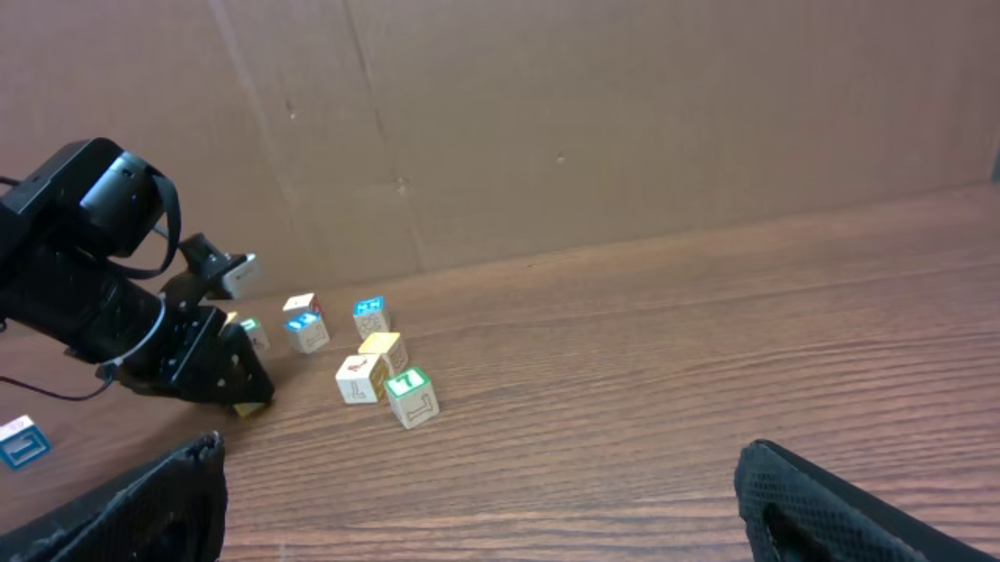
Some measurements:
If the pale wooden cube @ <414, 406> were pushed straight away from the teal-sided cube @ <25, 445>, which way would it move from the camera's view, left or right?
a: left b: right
b

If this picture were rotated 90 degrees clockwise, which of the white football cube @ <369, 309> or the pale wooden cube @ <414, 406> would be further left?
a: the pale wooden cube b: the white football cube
a

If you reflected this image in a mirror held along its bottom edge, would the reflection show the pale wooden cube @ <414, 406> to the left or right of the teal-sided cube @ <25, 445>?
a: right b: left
a

